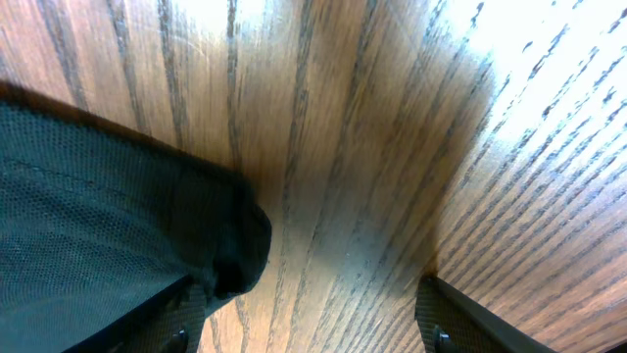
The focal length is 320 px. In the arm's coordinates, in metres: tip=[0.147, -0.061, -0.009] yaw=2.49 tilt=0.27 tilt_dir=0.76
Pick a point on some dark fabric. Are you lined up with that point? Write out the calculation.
Dark fabric: pixel (127, 217)
Spot straight below the gripper: (310, 281)
Offset right in the picture: about -0.044 m
Offset up in the picture: about 0.030 m
Picture right, in the arm's axes = (cos(yaw), sin(yaw)) = (cos(2.49), sin(2.49)) = (-0.795, 0.606)
Picture up, in the arm's axes = (-sin(yaw), cos(yaw)) = (-0.606, -0.795)
Move = offset right * picture right + offset up * picture up = -0.044 * (-0.795, 0.606) + 0.030 * (-0.606, -0.795) = (0.017, -0.051) m
Goal = tip + move = (0.147, -0.061) + (0.017, -0.051) = (0.164, -0.112) m
Distance to move = sqrt(0.017^2 + (-0.051)^2) = 0.054 m
Lined up (within 0.02 m)? 0.054 >= 0.02, so no
